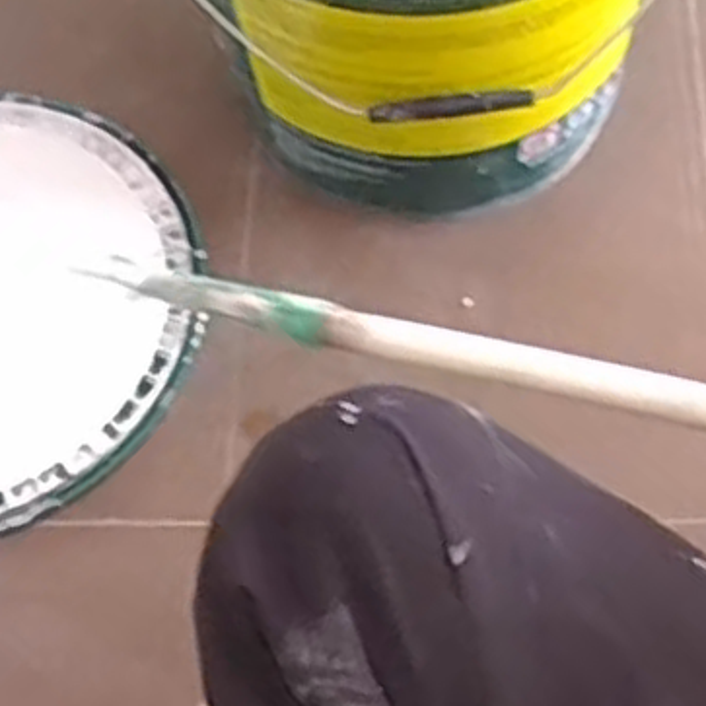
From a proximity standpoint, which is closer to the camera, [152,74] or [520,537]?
[520,537]

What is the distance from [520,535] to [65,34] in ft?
1.95

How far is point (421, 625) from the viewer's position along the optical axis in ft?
1.41

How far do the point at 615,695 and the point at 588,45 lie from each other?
382 mm

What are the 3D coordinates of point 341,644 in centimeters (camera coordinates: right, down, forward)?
(-0.4, 10.2, 42.5)

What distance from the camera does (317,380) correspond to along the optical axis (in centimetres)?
75.3

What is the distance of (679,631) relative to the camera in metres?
0.44

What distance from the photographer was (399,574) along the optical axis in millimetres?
429

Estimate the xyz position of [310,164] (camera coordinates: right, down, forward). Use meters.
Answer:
(-0.026, -0.119, 0.767)

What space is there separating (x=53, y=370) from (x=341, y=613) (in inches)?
15.31

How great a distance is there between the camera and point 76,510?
2.384 feet

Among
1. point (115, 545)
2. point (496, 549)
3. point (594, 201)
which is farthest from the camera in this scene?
point (594, 201)

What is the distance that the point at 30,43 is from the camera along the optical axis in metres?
0.89

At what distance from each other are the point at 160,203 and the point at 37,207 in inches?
3.04

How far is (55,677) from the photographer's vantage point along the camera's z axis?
0.68 metres

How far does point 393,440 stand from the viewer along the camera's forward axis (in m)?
0.45

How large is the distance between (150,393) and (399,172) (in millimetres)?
204

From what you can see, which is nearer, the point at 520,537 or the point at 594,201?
the point at 520,537

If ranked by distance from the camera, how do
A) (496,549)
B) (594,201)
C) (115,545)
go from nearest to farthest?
(496,549) → (115,545) → (594,201)

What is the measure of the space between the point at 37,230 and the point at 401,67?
11.26 inches

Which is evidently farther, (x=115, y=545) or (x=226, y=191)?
(x=226, y=191)

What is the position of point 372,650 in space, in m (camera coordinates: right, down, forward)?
(0.007, 0.104, 0.426)

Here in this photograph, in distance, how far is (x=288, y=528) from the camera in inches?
16.78
